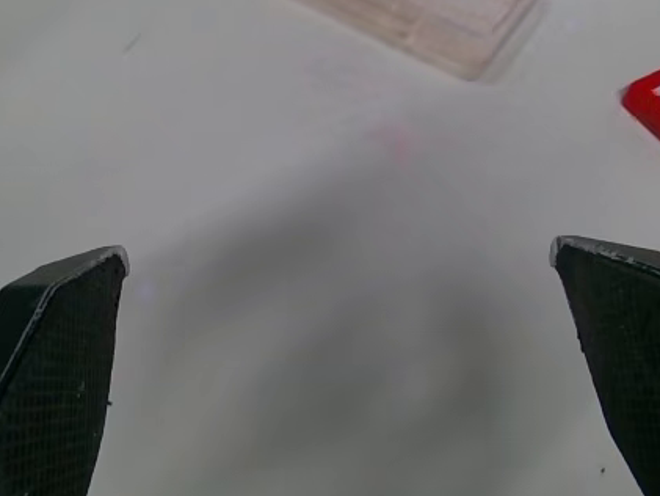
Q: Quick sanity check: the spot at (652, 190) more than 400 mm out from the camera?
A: no
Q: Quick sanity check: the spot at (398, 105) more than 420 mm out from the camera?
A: no
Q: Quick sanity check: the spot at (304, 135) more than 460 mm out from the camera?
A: no
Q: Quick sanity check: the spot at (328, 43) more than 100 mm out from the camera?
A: yes
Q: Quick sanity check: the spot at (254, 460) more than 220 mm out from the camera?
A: no
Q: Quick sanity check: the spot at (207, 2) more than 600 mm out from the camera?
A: no
